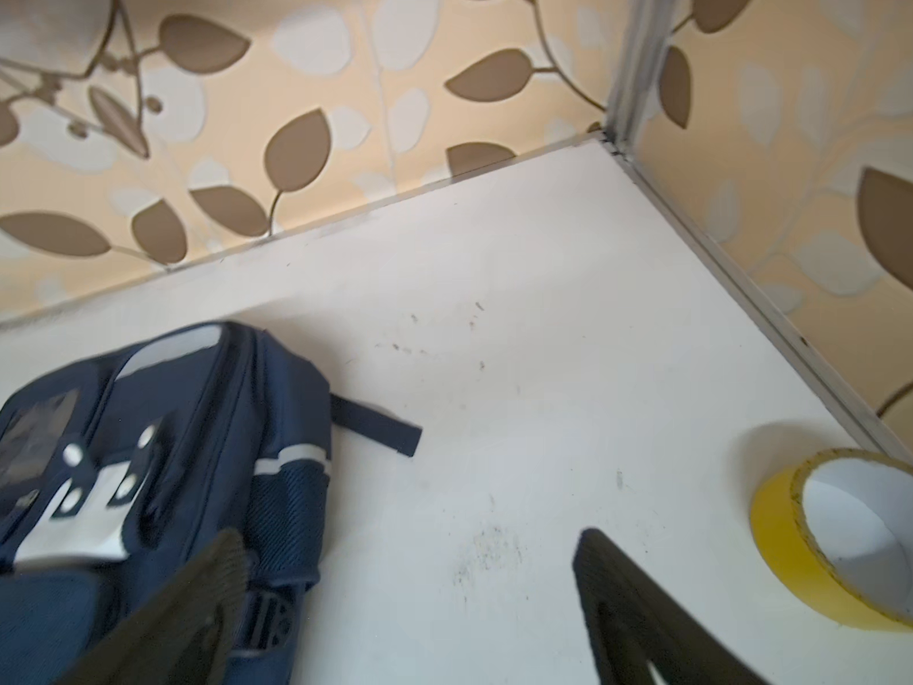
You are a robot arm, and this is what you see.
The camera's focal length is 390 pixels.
Using the camera on the wrist, should the hand be nudged up or down to point right at the yellow tape roll @ (x=828, y=595)? Reply in plain English.
Head down to aim at the yellow tape roll @ (x=828, y=595).

Looking down the gripper's axis, how far ahead of the tips is the yellow tape roll @ (x=828, y=595)? Reply in plain English.
3.1in ahead.

What's the fingertip-to-target distance if the target is the strap @ (x=399, y=434)? Reply in plain English.
Looks like 10.7in.

What left-right shift would put the TCP in line with the yellow tape roll @ (x=828, y=595)? Reply in plain English.
Estimate: 9.8in right.

